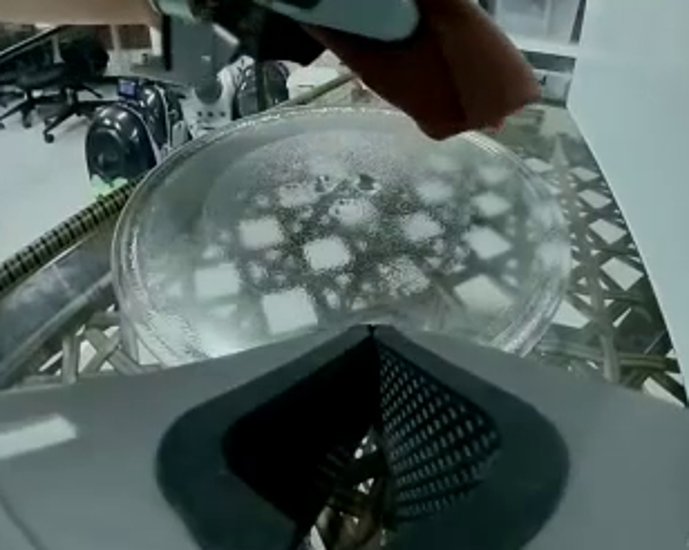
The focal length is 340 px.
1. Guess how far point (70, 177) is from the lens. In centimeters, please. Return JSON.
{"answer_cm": 146.9}
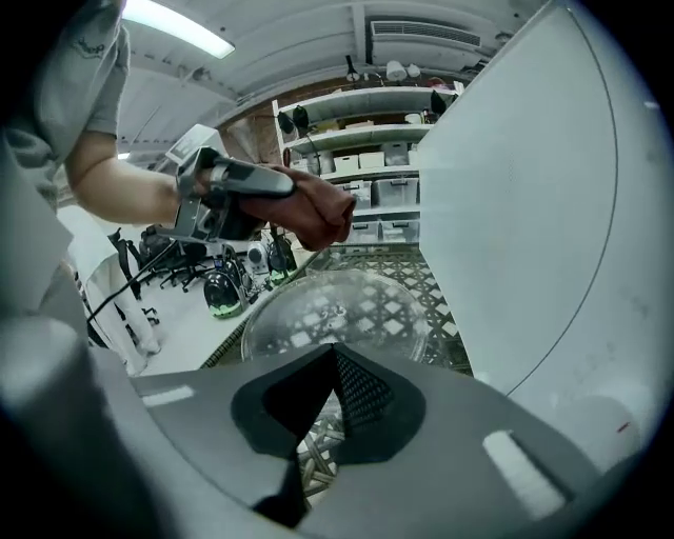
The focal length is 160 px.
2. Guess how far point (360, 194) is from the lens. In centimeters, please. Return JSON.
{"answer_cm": 159.6}
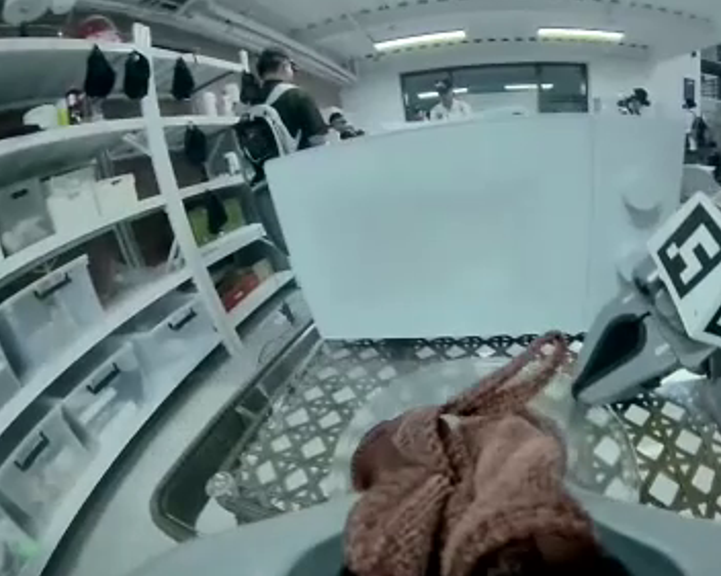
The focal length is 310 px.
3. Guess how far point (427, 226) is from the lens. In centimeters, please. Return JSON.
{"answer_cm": 34.9}
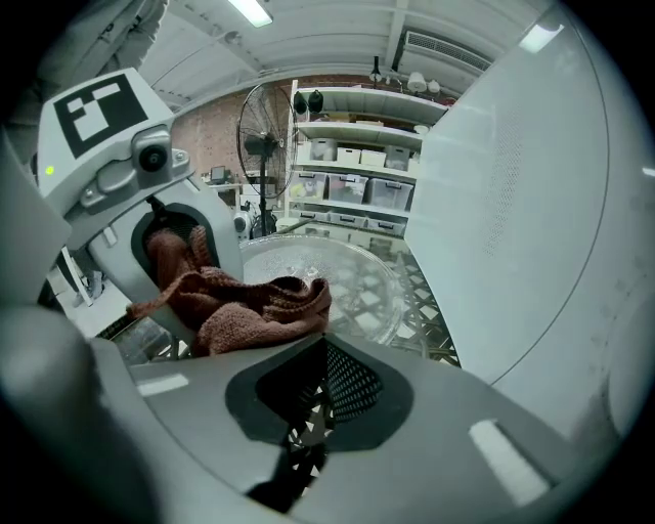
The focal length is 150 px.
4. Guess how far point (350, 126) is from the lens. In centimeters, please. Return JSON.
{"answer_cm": 128.5}
